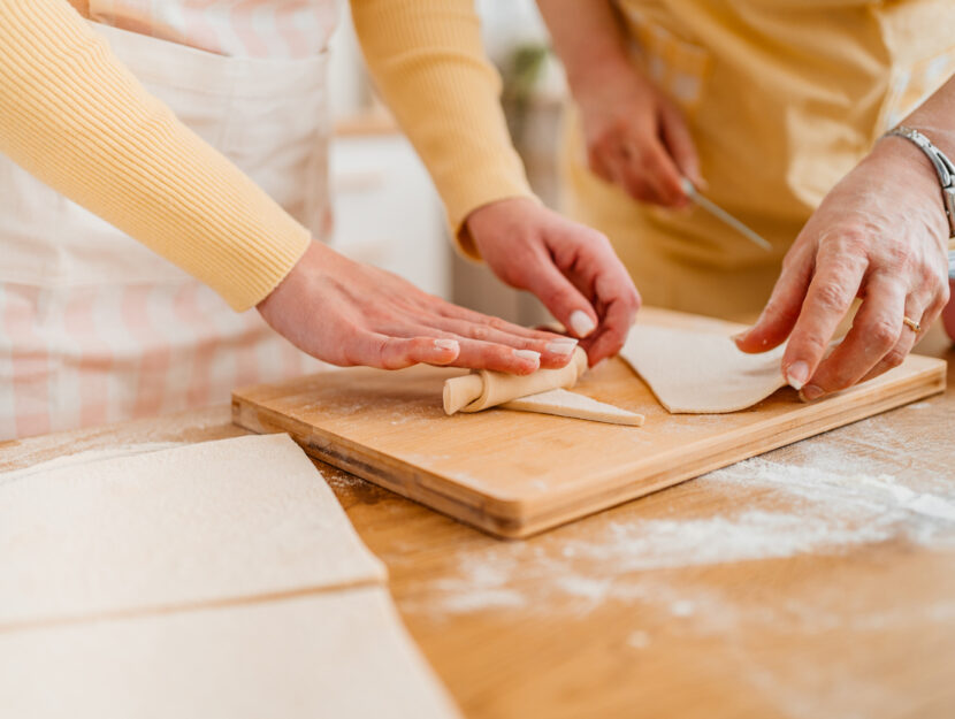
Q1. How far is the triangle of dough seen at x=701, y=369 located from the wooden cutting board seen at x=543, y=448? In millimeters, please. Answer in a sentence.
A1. The vector from the triangle of dough seen at x=701, y=369 to the wooden cutting board seen at x=543, y=448 has a length of 165 mm.

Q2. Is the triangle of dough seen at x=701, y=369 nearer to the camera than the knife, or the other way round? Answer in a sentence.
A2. Looking at the knife and the triangle of dough seen at x=701, y=369, what sits nearer the lens is the triangle of dough.

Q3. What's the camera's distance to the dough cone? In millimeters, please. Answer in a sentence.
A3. The dough cone is at a depth of 763 mm.

